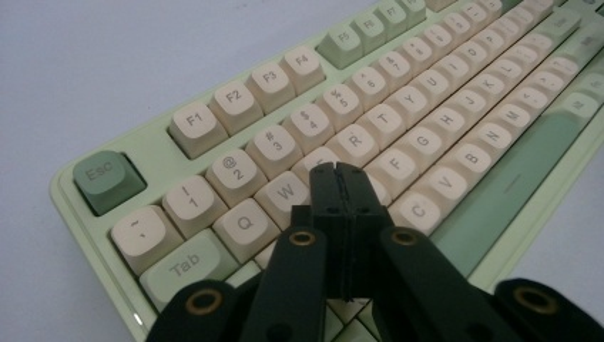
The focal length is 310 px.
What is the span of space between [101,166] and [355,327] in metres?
0.099

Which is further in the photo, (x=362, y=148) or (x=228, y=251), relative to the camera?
(x=362, y=148)

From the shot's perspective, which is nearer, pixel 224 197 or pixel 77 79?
pixel 224 197

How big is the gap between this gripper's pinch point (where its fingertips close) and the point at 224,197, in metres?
0.038

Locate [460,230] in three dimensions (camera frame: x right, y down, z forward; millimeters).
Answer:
(59, 22, 115)

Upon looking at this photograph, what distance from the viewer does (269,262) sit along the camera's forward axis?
0.064 meters

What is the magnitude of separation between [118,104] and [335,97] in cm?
12.4

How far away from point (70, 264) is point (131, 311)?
0.053 m

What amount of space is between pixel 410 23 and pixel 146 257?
177mm

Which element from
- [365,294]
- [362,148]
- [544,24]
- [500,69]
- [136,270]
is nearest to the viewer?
[365,294]

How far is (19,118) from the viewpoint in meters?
0.165

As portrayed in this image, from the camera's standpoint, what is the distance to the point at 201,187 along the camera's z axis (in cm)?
11.1

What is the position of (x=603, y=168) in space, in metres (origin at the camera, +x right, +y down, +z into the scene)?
(0.165, -0.001, 0.169)

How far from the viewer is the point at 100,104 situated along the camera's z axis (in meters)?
0.173

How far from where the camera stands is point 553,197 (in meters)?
0.132

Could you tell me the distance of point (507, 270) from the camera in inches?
4.54

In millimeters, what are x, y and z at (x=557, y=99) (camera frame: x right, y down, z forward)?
(136, -39, 163)

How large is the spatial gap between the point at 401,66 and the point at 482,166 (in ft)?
0.201

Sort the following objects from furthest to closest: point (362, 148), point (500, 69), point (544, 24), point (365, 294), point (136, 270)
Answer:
point (544, 24)
point (500, 69)
point (362, 148)
point (136, 270)
point (365, 294)

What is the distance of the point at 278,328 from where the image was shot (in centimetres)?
4.9

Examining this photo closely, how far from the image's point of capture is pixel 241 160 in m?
0.118

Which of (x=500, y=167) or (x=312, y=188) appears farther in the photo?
(x=500, y=167)

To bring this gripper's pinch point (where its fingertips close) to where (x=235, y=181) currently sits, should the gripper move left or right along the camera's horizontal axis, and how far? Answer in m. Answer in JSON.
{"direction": "left", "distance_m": 0.034}

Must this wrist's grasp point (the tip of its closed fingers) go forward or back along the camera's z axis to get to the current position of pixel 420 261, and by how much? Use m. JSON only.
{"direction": "back", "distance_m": 0.051}

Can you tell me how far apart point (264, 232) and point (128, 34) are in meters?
0.181

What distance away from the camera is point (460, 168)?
12.8 centimetres

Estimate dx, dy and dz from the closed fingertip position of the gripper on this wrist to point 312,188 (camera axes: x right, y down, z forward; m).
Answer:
(-0.007, -0.002, -0.024)
